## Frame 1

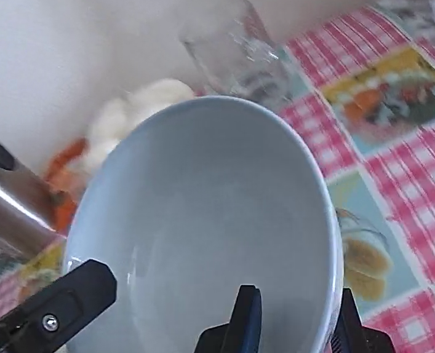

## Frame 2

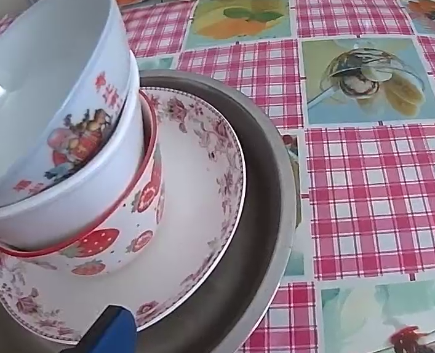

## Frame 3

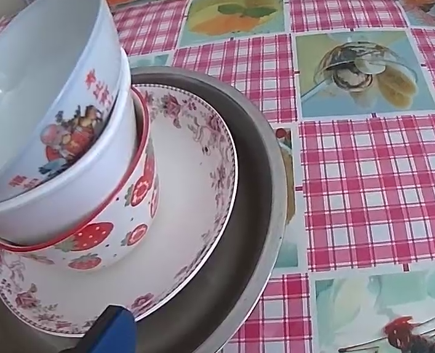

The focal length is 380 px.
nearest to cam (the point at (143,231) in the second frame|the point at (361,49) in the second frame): the point at (143,231) in the second frame
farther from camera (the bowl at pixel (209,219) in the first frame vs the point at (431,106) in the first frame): the point at (431,106) in the first frame
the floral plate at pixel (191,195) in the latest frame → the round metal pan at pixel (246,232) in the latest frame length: 5.7 cm
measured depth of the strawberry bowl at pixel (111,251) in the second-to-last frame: 18.3 cm
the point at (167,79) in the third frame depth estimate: 27.6 cm
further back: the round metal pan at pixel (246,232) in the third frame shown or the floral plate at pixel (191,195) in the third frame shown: the floral plate
